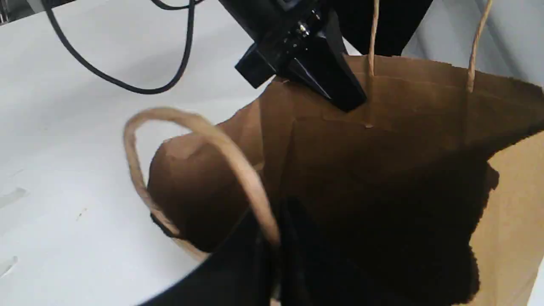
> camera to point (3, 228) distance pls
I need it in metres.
0.577
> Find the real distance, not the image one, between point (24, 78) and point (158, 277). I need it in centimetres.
51.4
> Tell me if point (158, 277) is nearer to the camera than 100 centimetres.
yes
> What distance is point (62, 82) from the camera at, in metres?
0.755
